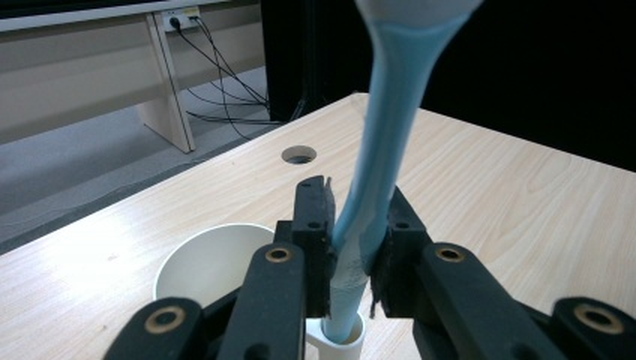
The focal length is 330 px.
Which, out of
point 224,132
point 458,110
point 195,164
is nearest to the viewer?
point 458,110

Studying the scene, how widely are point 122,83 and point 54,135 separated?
92.5cm

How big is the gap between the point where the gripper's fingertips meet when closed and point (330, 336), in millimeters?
56

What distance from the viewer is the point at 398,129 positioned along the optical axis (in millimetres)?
60

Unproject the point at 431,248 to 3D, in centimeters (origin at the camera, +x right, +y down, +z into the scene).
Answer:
(2.6, 1.6, 7.4)

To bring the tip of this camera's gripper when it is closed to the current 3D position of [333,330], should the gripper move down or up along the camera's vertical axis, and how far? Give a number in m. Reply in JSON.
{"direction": "down", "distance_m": 0.049}

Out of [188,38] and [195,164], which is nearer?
[188,38]

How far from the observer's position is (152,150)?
67.83 inches

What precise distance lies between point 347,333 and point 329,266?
0.195 feet

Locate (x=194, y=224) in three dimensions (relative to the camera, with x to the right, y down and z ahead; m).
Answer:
(-0.131, 0.047, 0.345)

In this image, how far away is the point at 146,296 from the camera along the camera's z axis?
0.272m

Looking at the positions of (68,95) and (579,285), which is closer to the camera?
(579,285)

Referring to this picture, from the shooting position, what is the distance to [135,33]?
127.1 cm

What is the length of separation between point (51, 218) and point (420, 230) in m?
1.651

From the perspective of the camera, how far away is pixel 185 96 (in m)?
2.083

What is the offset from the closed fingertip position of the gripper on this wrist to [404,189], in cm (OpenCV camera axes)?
(9.3, 0.4, 27.4)

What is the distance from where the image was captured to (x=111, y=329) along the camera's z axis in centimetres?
25.0

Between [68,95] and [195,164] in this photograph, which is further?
[195,164]

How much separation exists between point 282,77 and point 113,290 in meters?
1.471

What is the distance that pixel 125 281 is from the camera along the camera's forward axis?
0.936ft

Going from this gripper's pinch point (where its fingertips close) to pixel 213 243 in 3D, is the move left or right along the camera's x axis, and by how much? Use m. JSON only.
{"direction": "left", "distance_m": 0.074}

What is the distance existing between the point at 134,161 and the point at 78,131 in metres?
0.588

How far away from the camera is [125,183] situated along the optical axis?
1.481 m

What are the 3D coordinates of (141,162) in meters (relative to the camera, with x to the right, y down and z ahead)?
(-0.885, -0.088, 1.626)

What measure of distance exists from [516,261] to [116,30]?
146.6 centimetres

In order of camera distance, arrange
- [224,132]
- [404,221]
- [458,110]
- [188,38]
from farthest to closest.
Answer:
[224,132]
[188,38]
[458,110]
[404,221]

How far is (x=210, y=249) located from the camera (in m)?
0.202
